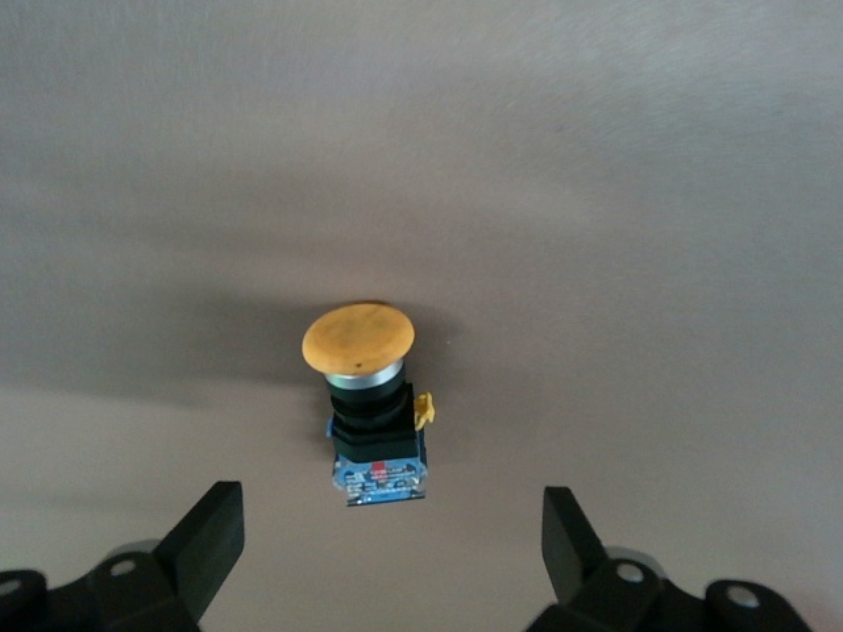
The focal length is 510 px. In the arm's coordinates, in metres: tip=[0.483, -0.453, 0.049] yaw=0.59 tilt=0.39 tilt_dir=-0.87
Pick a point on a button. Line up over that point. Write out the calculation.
Button: pixel (372, 402)
Where the gripper would land: (393, 455)
Offset right in the image: about -0.006 m
Offset up in the image: about 0.026 m
Image right, in the arm's axes = (cos(yaw), sin(yaw)) = (cos(0.59), sin(0.59)) = (0.831, 0.556)
Image up, in the arm's axes = (-sin(yaw), cos(yaw)) = (-0.556, 0.831)
Move = offset right * image right + offset up * image up = -0.006 * (0.831, 0.556) + 0.026 * (-0.556, 0.831) = (-0.019, 0.018) m
Target = tip + move = (0.483, -0.453) + (-0.019, 0.018) = (0.464, -0.435) m
Distance to move = sqrt((-0.019)^2 + 0.018^2) = 0.026 m
Lined up already (within 0.02 m)? 0.026 >= 0.02, so no
